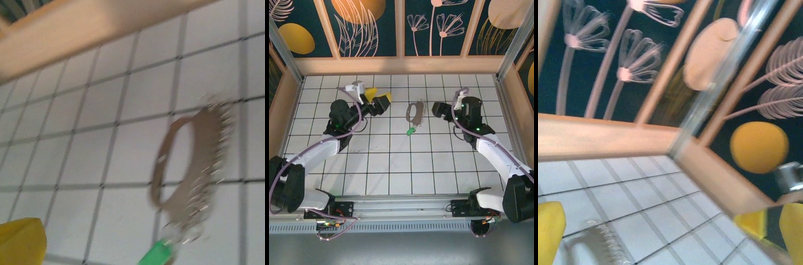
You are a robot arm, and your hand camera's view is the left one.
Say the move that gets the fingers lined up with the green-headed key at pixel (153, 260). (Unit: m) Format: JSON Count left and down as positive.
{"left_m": 0.013, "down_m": 0.186}
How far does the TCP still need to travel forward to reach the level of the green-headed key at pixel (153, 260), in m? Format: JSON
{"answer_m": 0.133}
